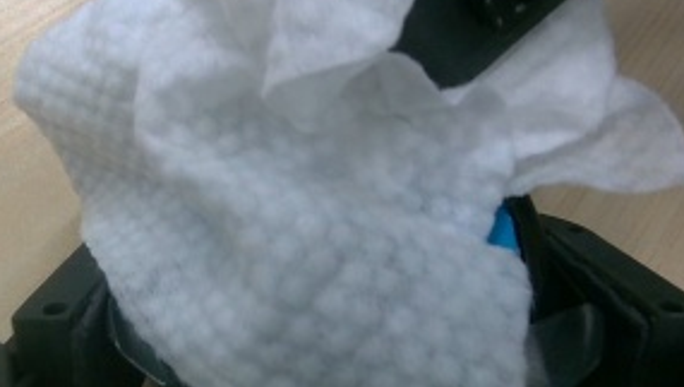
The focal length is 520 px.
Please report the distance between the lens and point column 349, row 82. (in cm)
Around 6.6 centimeters.
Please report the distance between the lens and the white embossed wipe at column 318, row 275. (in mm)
Around 60 millimeters.
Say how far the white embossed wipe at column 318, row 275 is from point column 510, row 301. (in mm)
Around 24 millimeters.
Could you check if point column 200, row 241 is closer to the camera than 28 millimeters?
Nope.
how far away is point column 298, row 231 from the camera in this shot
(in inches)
Around 2.4 inches.
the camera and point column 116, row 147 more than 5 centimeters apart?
Yep.
